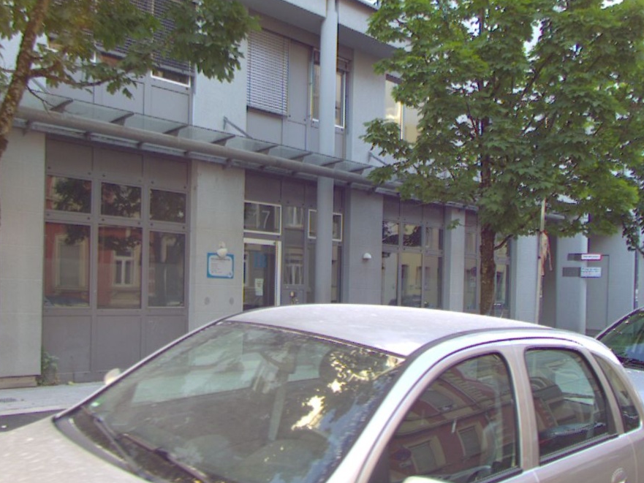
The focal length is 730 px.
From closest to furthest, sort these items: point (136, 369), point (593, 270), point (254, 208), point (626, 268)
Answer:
1. point (136, 369)
2. point (254, 208)
3. point (593, 270)
4. point (626, 268)

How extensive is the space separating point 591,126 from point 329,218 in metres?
4.49

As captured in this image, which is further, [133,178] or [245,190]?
[245,190]

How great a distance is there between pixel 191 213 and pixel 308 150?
217 cm

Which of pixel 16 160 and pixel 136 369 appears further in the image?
pixel 16 160

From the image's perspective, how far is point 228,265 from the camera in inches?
485

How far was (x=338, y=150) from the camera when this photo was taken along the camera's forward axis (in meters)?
15.0

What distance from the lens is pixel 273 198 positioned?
44.0 feet

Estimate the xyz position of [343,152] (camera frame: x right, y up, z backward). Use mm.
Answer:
(391, 1720, -15044)

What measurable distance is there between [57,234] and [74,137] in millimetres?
5154

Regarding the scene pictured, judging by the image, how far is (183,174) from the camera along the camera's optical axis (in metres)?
11.9

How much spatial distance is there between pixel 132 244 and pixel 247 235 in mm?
2200

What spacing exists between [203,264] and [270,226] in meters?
4.30

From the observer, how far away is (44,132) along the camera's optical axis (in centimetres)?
984

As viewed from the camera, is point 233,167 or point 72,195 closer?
point 233,167

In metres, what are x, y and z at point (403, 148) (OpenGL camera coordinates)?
(1.19, 1.33, -11.31)

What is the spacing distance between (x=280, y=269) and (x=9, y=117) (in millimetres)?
8288

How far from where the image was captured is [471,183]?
11.1 m

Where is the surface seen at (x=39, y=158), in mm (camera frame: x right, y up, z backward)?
(-3902, 1126, -9746)

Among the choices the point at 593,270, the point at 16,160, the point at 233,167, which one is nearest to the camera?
the point at 16,160

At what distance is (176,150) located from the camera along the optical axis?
1139 cm

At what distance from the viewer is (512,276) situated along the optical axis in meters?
20.3

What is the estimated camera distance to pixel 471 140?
31.0ft
